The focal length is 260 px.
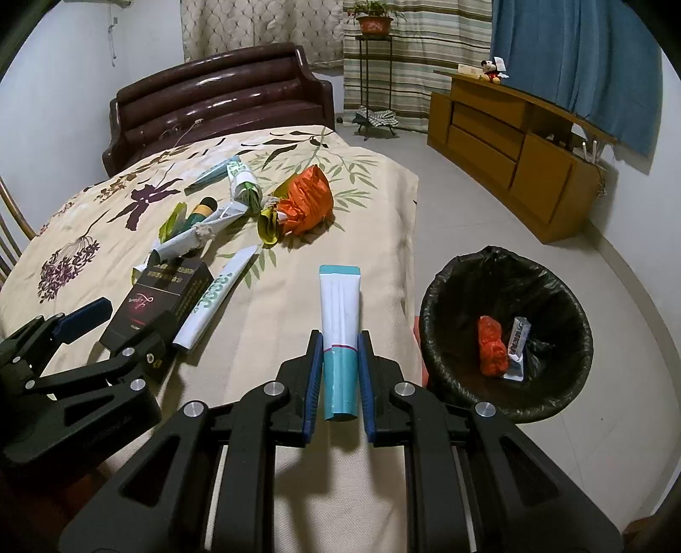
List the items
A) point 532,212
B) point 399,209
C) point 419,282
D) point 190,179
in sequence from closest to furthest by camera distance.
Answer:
point 399,209
point 190,179
point 419,282
point 532,212

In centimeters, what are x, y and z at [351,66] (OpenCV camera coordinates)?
(9.8, -200.3, 193.9)

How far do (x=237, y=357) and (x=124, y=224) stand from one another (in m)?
0.270

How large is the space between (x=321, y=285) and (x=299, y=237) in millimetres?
76

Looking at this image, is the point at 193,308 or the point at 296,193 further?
the point at 296,193

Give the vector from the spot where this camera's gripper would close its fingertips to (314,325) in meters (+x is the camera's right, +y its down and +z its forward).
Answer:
(-0.016, -0.007, 0.022)

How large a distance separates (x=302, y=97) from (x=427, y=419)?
2573mm

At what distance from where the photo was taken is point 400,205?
10.16 inches

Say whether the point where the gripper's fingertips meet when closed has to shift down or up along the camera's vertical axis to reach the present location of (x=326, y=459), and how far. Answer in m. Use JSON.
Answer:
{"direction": "down", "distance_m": 0.050}

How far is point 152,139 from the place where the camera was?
1549 mm

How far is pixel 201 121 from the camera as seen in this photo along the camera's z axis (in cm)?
169.2

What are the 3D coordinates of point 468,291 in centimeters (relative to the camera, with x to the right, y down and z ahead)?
(18.8, 2.4, 35.5)

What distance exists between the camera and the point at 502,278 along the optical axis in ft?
1.116

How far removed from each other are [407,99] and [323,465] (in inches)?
101.96

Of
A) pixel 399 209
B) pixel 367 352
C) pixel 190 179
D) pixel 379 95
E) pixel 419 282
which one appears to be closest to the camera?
pixel 367 352

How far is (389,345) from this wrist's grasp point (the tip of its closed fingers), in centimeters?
3.1

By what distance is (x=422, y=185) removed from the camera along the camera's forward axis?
1457 millimetres

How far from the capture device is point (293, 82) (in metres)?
1.955

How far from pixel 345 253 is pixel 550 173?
131.1cm

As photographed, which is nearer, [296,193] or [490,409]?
[490,409]

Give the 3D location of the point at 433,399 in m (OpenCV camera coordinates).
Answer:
(0.029, 0.039, 0.071)

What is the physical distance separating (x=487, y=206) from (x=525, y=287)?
120.6cm

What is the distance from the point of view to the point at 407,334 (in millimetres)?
164

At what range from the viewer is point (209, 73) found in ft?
5.322

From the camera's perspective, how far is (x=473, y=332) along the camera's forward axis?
1.171ft

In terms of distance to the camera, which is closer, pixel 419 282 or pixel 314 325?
pixel 314 325

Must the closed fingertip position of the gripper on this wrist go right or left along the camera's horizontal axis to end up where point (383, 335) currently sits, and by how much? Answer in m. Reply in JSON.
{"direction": "right", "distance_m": 0.023}
